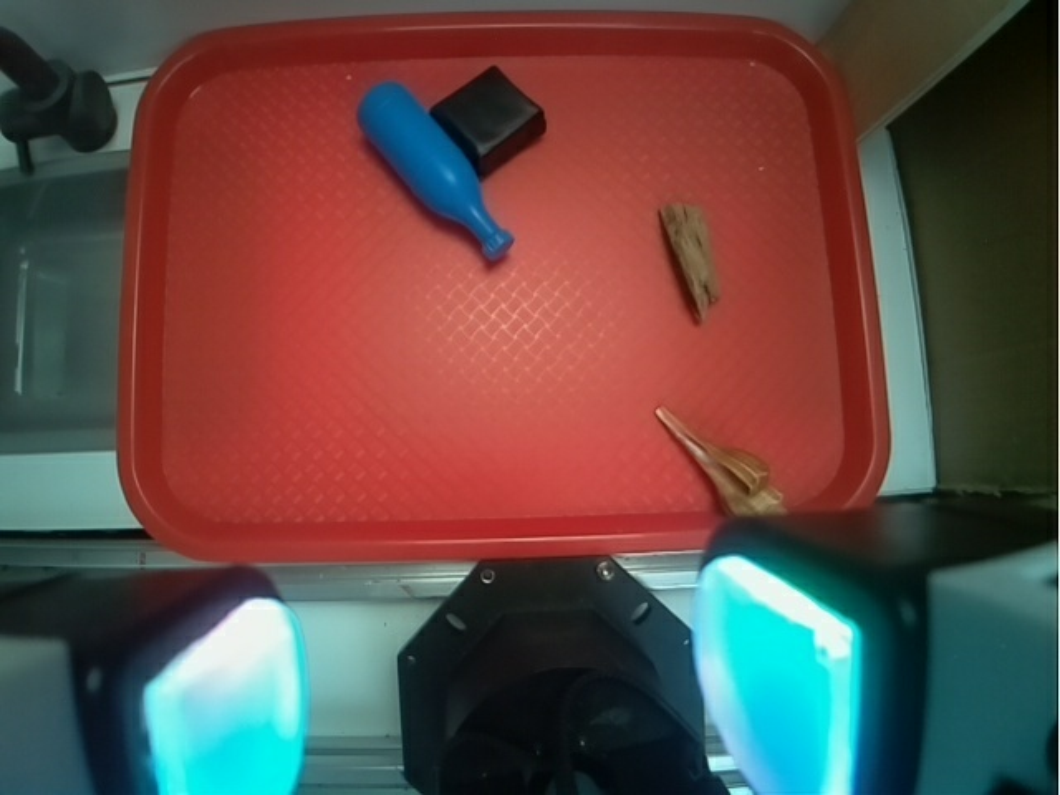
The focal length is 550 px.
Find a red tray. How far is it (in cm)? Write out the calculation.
Position in the image: (333, 431)
Edges: (123, 291), (871, 284)
Size in the image = sqrt((871 - 123)^2 + (291 - 284)^2) = 748 px
Physical size ≈ 41.4 cm
Depth = focal length * physical size / size in the image = 550 * 41.4 / 748 = 30.4 cm
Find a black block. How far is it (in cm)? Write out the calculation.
Position in the image: (489, 121)
Edges: (457, 145), (523, 92)
Size in the image = sqrt((523 - 457)^2 + (145 - 92)^2) = 85 px
Physical size ≈ 4.7 cm
Depth = focal length * physical size / size in the image = 550 * 4.7 / 85 = 30.4 cm
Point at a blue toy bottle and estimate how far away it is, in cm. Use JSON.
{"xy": [428, 166], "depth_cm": 28.3}
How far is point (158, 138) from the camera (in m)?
0.30
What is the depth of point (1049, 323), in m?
0.22
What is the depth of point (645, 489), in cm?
29.6
